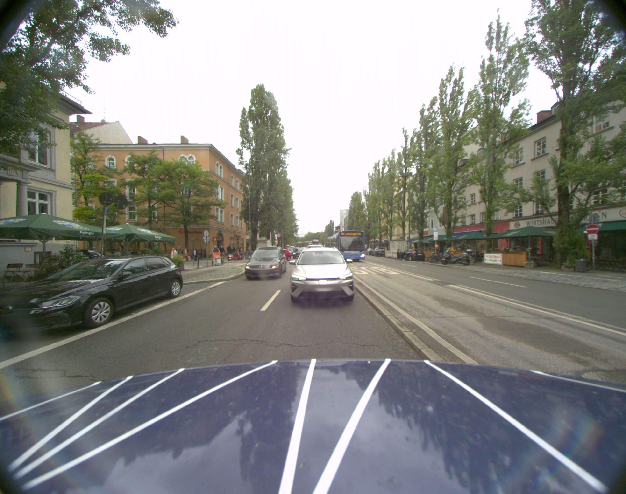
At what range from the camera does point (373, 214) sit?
61118 millimetres

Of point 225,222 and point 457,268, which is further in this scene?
point 225,222

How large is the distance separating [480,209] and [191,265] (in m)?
36.5

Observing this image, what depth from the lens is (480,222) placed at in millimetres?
30146

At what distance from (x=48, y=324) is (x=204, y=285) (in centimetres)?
635

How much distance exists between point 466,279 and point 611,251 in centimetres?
1617

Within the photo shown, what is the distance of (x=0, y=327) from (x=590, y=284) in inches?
721

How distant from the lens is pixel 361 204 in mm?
78479

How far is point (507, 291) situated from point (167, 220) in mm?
32629

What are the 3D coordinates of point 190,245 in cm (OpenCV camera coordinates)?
(-1852, -54, 3287)

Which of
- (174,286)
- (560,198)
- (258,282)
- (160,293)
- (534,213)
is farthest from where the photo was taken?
(534,213)

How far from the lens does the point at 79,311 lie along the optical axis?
4188 millimetres

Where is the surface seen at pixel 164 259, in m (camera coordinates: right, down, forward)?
(-8.91, 0.59, 13.06)

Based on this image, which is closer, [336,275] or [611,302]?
[336,275]

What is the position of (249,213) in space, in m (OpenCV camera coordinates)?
(-9.88, -5.44, 33.47)

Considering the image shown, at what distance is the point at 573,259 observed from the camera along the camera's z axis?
46.3 feet

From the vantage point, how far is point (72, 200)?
570 inches

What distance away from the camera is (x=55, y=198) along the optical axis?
1357 centimetres

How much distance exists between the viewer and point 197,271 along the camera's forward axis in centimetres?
1560

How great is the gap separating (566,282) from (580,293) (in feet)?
10.8

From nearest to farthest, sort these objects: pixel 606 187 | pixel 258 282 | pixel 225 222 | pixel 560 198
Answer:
pixel 258 282
pixel 606 187
pixel 560 198
pixel 225 222

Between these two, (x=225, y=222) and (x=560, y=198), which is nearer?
(x=560, y=198)

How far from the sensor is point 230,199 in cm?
4050
